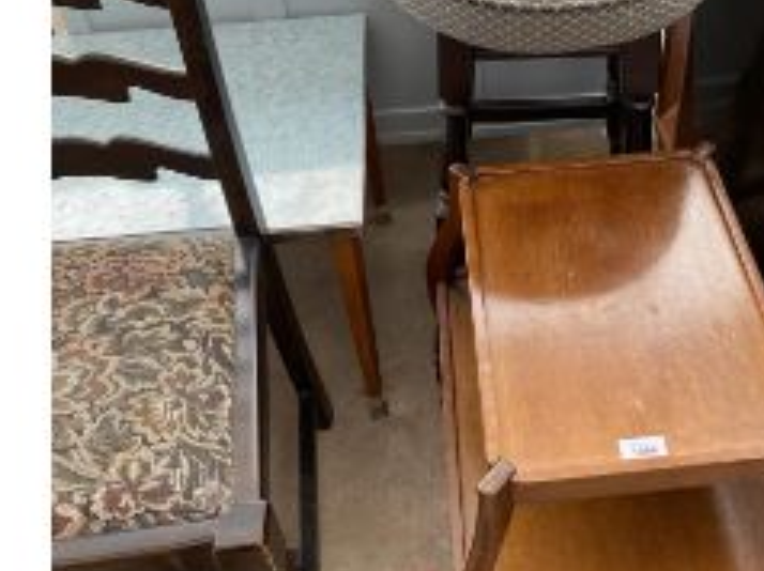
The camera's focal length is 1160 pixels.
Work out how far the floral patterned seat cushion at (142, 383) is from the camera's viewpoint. 114 cm
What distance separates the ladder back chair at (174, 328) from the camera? 119 cm
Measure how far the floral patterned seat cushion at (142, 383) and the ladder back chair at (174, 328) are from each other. 7 cm
